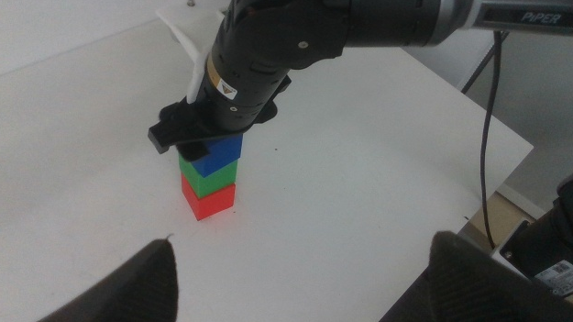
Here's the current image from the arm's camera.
From where this photo was taken, how far away is the blue cube near 220,153 (inches)? No need to be exact. 17in
How far from the camera would you say the spot at 8,83 is (inches)? No need to be exact. 24in
The spot at 106,270 vs the spot at 501,181: is the first one farther from the camera? True or false? false
Estimate how far from the lens the red cube near 211,198 is. In inches, please. No need to be exact. 19in
Give me the depth of the green cube near 204,176. In inches, please. No need to be exact. 18in
